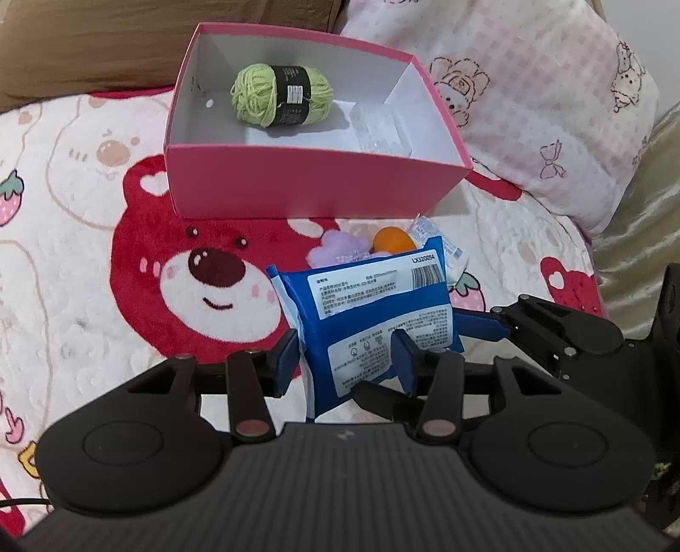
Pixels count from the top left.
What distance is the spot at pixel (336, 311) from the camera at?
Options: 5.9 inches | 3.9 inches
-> 5.9 inches
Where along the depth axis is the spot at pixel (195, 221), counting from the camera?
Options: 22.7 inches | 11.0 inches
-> 11.0 inches
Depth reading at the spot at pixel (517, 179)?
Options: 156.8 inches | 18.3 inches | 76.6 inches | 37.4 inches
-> 18.3 inches
